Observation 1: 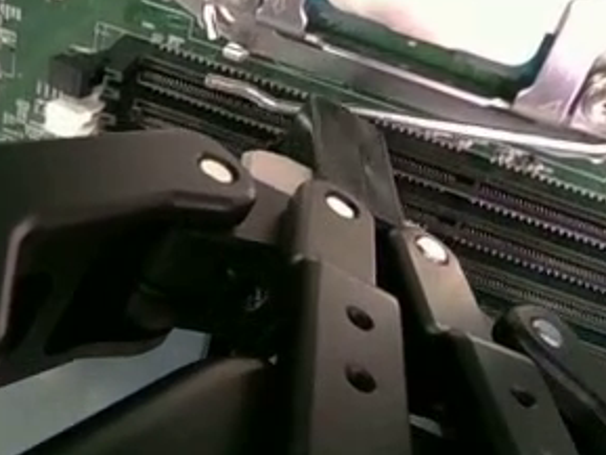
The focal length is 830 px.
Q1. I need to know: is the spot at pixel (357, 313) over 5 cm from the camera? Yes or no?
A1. yes

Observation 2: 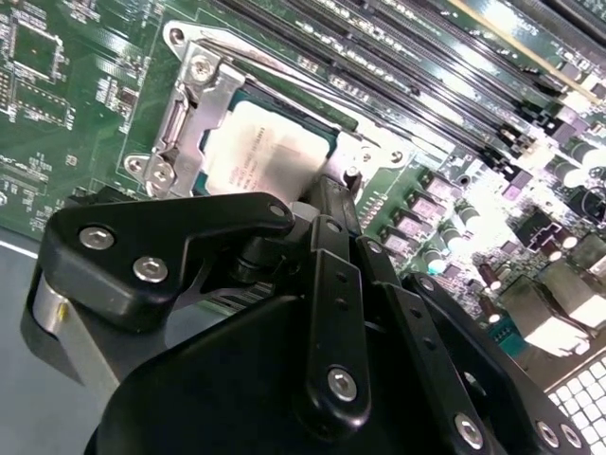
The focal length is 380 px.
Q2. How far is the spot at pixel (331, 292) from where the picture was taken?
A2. approx. 8.8 cm

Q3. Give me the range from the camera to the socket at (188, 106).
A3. approx. 14.2 cm

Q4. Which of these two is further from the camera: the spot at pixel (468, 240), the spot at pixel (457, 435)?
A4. the spot at pixel (468, 240)

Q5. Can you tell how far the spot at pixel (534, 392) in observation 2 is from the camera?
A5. approx. 9.2 cm

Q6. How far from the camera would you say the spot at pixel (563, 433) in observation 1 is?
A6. approx. 9.7 cm

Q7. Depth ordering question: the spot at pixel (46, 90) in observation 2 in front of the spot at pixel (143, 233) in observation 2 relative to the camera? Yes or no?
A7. no

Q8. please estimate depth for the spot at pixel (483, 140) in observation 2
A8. approx. 14.9 cm

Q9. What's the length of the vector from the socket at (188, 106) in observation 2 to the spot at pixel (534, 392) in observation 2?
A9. approx. 14.1 cm

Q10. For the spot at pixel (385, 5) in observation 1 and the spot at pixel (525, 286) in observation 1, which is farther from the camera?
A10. the spot at pixel (525, 286) in observation 1

